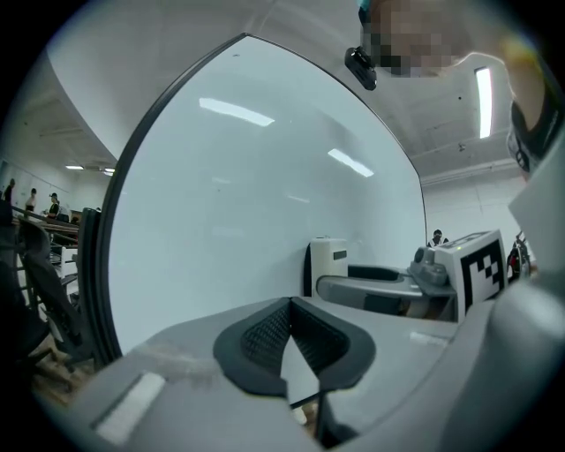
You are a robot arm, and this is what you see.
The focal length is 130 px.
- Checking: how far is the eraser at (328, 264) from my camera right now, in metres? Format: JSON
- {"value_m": 0.142}
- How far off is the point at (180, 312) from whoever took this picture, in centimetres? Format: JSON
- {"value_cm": 12.8}
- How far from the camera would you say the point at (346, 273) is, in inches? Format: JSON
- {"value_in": 6.4}
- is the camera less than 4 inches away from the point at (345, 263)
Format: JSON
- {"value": false}
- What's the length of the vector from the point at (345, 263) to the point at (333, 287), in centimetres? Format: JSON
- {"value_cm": 5.4}
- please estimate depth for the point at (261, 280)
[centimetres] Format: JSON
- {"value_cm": 18.4}
